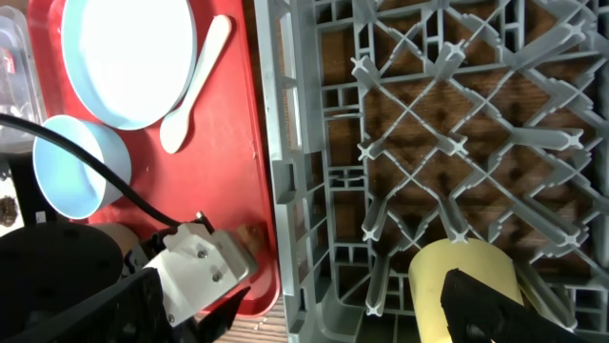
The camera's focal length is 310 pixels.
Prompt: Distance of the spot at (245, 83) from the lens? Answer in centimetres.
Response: 30.7cm.

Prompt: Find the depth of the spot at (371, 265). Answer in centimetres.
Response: 27.7cm.

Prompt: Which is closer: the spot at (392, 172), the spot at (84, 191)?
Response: The spot at (392, 172).

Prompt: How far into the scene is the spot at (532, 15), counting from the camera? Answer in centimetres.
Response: 21.8cm.

